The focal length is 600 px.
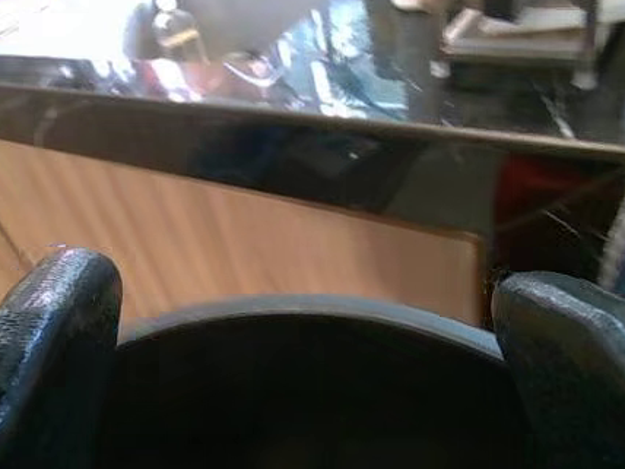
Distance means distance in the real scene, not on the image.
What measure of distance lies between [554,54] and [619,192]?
104 millimetres

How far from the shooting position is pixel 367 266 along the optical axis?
1.945ft

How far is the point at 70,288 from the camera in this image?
7.7cm

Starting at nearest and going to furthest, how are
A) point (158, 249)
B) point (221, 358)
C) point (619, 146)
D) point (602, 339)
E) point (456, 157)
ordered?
point (602, 339) → point (221, 358) → point (619, 146) → point (456, 157) → point (158, 249)

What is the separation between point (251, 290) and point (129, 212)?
194 mm

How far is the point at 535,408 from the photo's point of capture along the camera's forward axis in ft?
0.302

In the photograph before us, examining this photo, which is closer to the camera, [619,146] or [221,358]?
[221,358]

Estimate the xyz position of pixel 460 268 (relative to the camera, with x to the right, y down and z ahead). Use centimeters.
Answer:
(12.5, 2.9, 52.3)

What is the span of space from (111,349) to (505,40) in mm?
418

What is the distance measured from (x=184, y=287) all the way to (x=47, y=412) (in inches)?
30.84

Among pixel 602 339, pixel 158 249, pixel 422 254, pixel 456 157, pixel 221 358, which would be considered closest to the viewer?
pixel 602 339

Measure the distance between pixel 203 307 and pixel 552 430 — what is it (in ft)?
0.564

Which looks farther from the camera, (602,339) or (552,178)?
(552,178)

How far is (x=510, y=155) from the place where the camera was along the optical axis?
407mm

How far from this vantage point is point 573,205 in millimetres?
408

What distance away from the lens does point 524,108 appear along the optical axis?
41.2 centimetres

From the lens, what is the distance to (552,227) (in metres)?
0.432

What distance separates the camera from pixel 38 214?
34.42 inches

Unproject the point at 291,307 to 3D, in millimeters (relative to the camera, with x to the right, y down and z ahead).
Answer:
(-9, 28, 232)

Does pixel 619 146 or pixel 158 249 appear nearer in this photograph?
pixel 619 146

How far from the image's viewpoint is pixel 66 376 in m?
0.069

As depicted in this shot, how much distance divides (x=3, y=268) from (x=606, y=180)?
0.961 meters

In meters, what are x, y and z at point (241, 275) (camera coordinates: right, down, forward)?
(-0.089, 0.051, 0.743)
